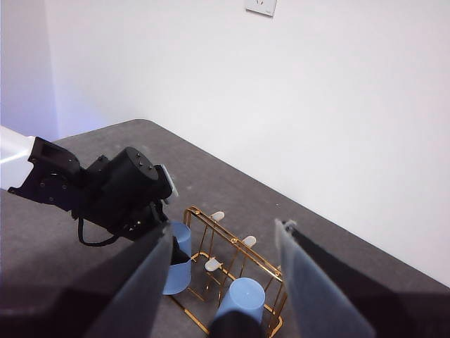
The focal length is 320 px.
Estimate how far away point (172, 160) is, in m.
1.00
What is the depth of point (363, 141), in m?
0.78
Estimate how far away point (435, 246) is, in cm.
76.8
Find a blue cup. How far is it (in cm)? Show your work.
Location: (244, 297)
Edges: (224, 297), (263, 301)
Span in pixels = √((263 − 224)² + (301 − 297)²) = 39 px
Actual span ≈ 6.0 cm
Distance = focal length × actual span ÷ span in pixels = 320 × 6.0 ÷ 39 = 49.2 cm
